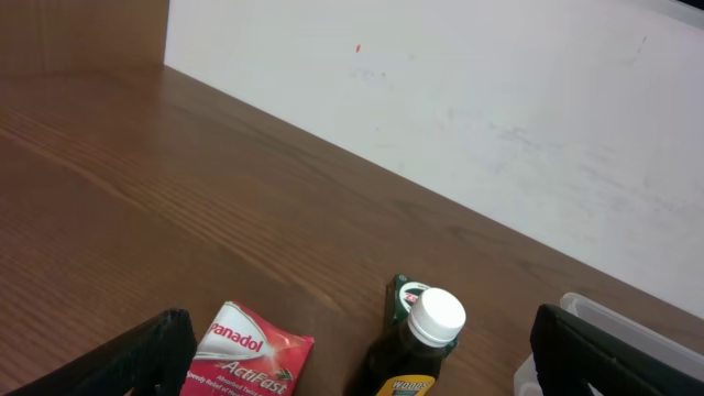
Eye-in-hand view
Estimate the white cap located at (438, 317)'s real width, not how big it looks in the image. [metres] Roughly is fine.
0.03 metres
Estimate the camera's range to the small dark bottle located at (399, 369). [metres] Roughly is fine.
0.22 metres
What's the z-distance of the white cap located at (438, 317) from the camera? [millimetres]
203 millimetres
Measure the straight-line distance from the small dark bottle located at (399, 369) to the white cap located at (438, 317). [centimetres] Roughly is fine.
4 centimetres
